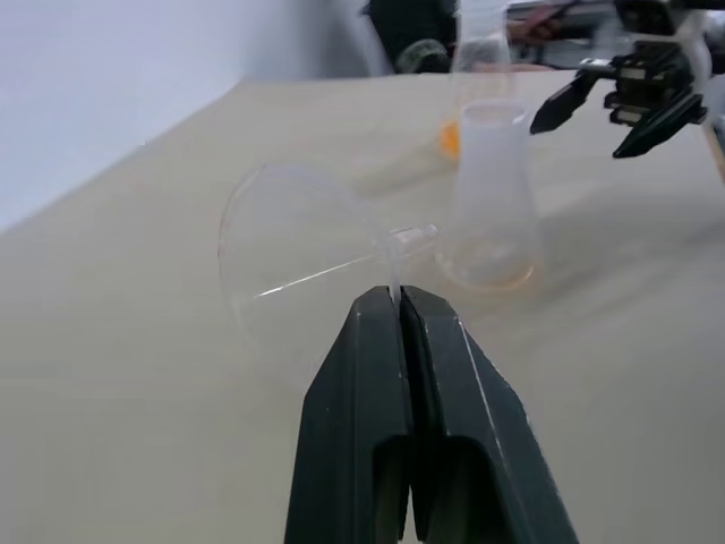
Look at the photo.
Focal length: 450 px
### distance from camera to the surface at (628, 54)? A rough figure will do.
34 centimetres

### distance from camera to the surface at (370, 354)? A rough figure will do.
7 centimetres

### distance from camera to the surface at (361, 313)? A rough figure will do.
8 centimetres

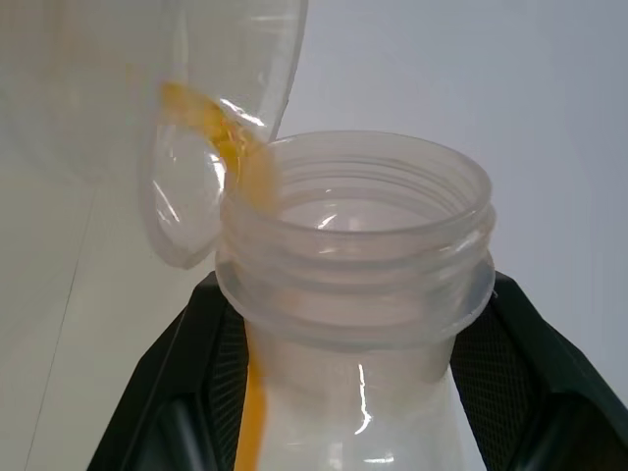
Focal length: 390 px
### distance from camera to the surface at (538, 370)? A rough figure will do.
6 centimetres

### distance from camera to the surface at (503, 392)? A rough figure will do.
7 centimetres

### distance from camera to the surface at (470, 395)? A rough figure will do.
8 centimetres

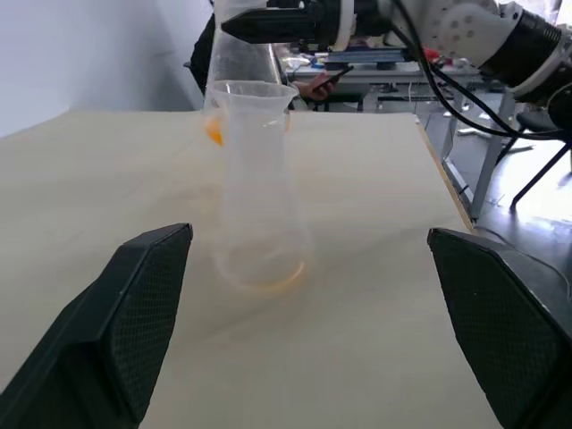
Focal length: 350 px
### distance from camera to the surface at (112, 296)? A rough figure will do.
6 centimetres

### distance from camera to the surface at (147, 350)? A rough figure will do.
7 centimetres

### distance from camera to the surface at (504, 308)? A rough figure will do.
7 centimetres

